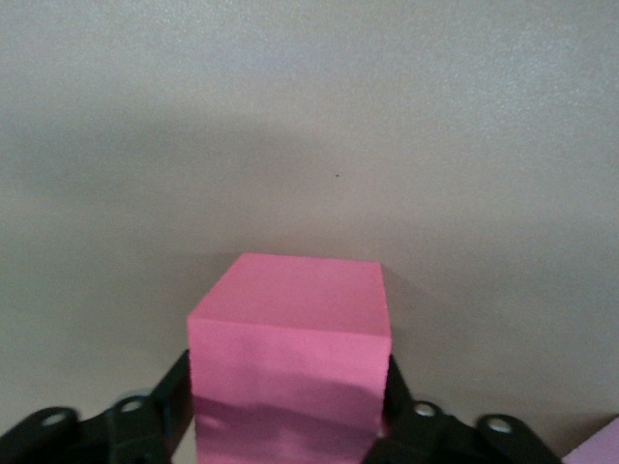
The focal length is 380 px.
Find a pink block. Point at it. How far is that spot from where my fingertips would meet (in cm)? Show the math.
Where the fingertips would meet: pixel (289, 377), depth: about 16.4 cm
Pink block: pixel (291, 335), depth: about 10.4 cm
Ahead = object depth - fingertip depth = 10.4 - 16.4 = -6.0 cm
Right of the fingertips: about 0.5 cm
Down from the fingertips: about -3.5 cm
Straight-line distance = sqrt(ahead^2 + right^2 + down^2) = sqrt((-6.0)^2 + 0.5^2 + (-3.5)^2) = 7.0 cm
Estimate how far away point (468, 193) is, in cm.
14.4
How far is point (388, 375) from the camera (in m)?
0.13
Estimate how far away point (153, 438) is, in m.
0.09
